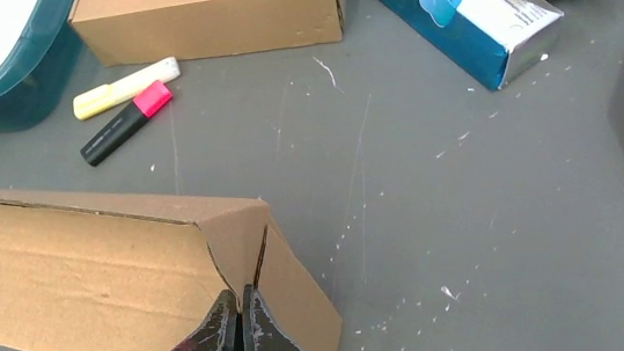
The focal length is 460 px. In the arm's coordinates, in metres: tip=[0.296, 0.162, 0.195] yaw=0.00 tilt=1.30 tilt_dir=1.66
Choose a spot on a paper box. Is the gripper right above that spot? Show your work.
Paper box: at (95, 280)
Going straight down, the gripper lands at: (242, 299)
Offset right in the picture ~ -0.062 m
Offset up in the picture ~ 0.013 m
Picture right, in the arm's axes = (cos(yaw), sin(yaw)) = (cos(0.00), sin(0.00)) = (1.000, 0.000)
Picture up, in the arm's axes = (-sin(yaw), cos(yaw)) = (0.000, 1.000)
Move = offset right * picture right + offset up * picture up = -0.062 * (1.000, 0.000) + 0.013 * (0.000, 1.000) = (-0.062, 0.013) m
New position = tip + move = (0.296, 0.162) + (-0.062, 0.013) = (0.234, 0.175) m
Distance to move = sqrt((-0.062)**2 + 0.013**2) = 0.063 m
Lined up (within 0.02 m)? 0.063 >= 0.02, so no
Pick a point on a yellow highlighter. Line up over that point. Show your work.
Yellow highlighter: at (108, 95)
Going straight down, the gripper lands at: (242, 299)
Offset right in the picture ~ -0.202 m
Offset up in the picture ~ 0.272 m
Picture right, in the arm's axes = (cos(yaw), sin(yaw)) = (cos(0.00), sin(0.00)) = (1.000, 0.000)
Picture up, in the arm's axes = (-sin(yaw), cos(yaw)) = (0.000, 1.000)
Move = offset right * picture right + offset up * picture up = -0.202 * (1.000, 0.000) + 0.272 * (0.000, 1.000) = (-0.202, 0.272) m
New position = tip + move = (0.296, 0.162) + (-0.202, 0.272) = (0.094, 0.434) m
Distance to move = sqrt((-0.202)**2 + 0.272**2) = 0.339 m
Lined up already (within 0.02 m)? 0.339 >= 0.02, so no
